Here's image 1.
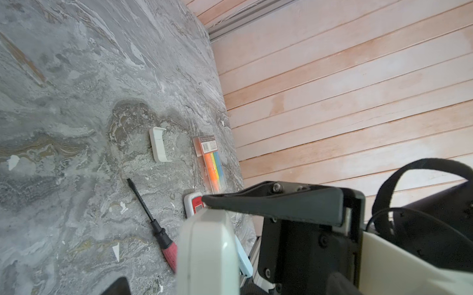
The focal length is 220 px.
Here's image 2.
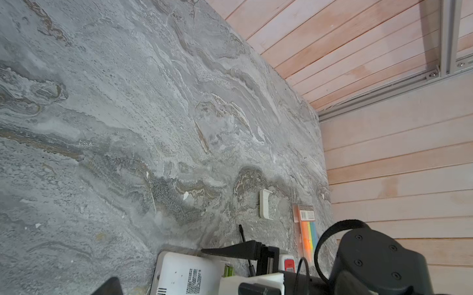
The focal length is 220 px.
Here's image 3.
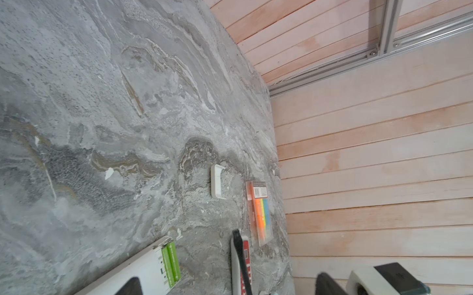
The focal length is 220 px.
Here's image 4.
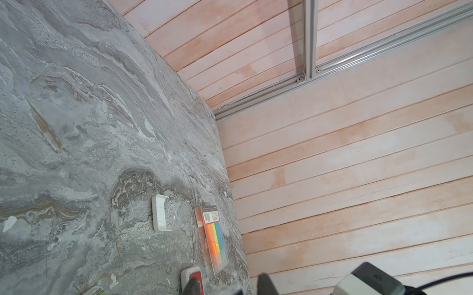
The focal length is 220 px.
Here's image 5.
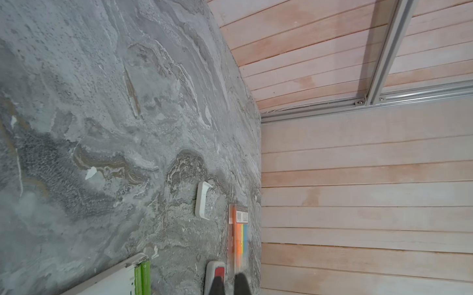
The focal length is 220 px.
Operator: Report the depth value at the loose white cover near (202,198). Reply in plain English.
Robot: It's roughly 14.1 in from the lens.
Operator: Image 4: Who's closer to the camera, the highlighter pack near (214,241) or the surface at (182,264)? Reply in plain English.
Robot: The surface at (182,264), it seems.
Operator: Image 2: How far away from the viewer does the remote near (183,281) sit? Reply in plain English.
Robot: The camera is 9.8 in from the remote near (183,281).
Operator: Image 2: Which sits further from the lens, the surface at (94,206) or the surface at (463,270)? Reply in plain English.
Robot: The more distant is the surface at (463,270).
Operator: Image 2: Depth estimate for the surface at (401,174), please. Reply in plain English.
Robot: The depth is 28.3 in.
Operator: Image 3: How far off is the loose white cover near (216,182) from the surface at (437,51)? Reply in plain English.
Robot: It comes to 30.7 in.
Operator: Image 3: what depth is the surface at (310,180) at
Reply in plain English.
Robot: The depth is 30.7 in.
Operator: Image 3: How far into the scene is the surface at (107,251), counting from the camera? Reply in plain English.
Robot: Roughly 7.7 in from the viewpoint.
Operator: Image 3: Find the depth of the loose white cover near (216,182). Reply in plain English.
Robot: Its depth is about 14.7 in.
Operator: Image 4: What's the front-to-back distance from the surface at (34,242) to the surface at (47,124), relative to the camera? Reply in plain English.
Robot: 1.8 in farther.
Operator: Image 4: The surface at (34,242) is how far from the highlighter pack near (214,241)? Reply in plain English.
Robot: 13.4 in
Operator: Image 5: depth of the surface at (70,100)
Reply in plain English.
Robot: Somewhere near 7.0 in.
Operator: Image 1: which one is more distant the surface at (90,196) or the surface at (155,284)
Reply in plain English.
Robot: the surface at (155,284)
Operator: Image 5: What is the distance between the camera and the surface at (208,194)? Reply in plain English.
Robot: I'd say 15.2 in.
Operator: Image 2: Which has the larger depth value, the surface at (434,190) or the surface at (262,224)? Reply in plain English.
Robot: Farther: the surface at (434,190)
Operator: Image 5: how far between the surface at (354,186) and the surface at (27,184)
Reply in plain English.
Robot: Around 31.5 in, point to point.
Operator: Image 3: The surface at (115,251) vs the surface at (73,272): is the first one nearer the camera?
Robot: No
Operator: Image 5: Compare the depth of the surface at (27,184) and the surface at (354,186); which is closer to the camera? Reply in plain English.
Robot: That would be the surface at (27,184).
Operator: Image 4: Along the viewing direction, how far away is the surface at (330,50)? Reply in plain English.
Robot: Approximately 30.3 in.
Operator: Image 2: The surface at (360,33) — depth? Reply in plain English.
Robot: 23.6 in, roughly.
